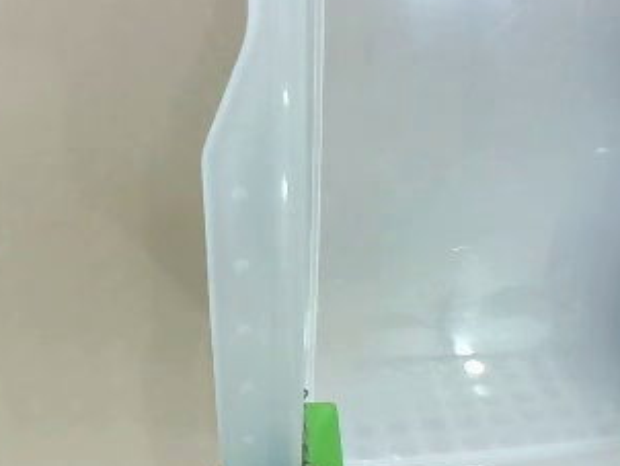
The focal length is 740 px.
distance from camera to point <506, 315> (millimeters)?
I'd say 222 mm.

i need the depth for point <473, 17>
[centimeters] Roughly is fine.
It's 18 cm away.

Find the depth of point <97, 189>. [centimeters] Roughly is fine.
20 cm, roughly.

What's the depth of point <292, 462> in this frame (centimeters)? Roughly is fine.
Close to 11 cm.

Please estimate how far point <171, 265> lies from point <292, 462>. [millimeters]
It comes to 114 mm.

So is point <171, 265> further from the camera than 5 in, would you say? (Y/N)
Y

